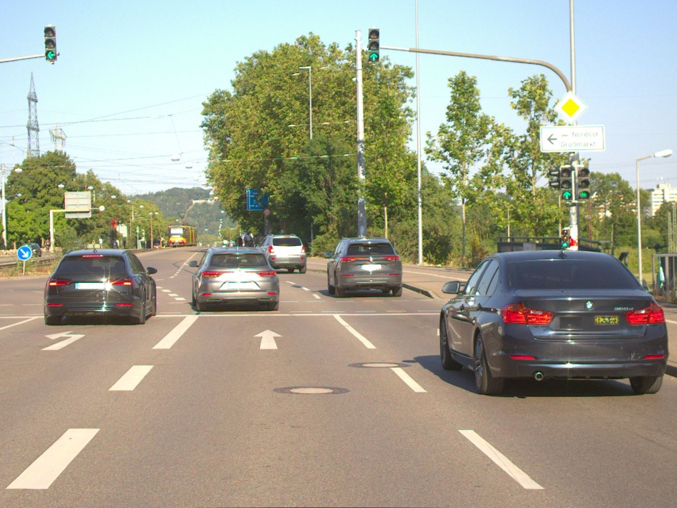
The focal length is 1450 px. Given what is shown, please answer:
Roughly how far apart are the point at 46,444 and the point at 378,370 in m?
6.97

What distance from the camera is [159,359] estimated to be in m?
19.0

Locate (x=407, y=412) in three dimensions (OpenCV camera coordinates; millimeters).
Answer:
(627, 1424, 13186)

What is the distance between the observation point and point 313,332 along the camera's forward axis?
83.0 feet

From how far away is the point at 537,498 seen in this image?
8.77m

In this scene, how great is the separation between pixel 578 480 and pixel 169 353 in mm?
11136

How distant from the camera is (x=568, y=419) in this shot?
12.6m

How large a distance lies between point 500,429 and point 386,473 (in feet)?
8.72

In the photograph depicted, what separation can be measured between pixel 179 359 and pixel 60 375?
8.71 ft

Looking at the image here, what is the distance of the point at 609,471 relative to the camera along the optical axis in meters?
9.94

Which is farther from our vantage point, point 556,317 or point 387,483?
point 556,317

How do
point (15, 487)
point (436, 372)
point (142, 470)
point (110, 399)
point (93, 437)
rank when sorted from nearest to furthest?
point (15, 487)
point (142, 470)
point (93, 437)
point (110, 399)
point (436, 372)

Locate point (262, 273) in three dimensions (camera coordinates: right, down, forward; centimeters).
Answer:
(-163, 42, 3112)

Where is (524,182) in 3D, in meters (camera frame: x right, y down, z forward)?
(6.58, -2.53, 51.55)

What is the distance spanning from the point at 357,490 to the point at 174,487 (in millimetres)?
1127

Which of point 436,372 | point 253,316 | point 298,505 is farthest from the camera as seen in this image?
point 253,316

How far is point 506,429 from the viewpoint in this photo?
1200 cm

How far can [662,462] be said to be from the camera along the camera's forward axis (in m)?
10.2

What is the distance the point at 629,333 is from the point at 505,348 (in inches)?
46.5

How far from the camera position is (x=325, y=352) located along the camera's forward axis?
20.2 meters

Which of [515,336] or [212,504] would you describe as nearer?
[212,504]

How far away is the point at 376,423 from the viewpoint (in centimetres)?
1239
